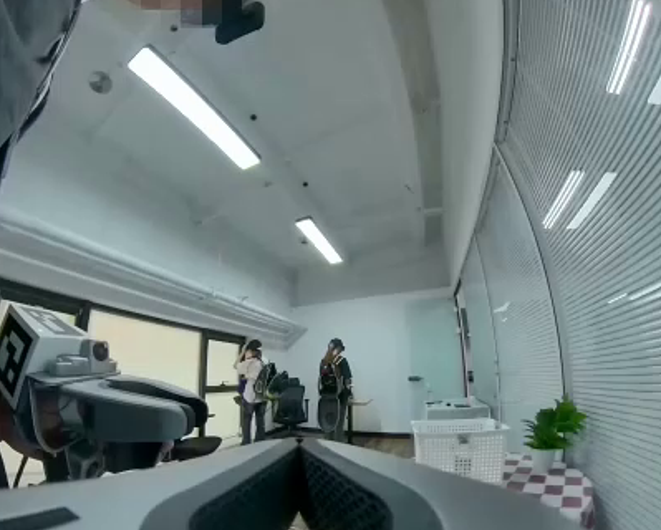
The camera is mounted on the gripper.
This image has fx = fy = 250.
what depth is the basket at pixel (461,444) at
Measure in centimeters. About 68.7 cm from the camera.
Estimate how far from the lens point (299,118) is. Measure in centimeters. Roughly 241.5 cm.
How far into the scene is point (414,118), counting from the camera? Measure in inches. Its depth is about 99.1 in.
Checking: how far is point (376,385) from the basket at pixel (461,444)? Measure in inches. It comes to 140.7 in.
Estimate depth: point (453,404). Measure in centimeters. Maybe 223.4 cm.
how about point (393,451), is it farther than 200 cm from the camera yes
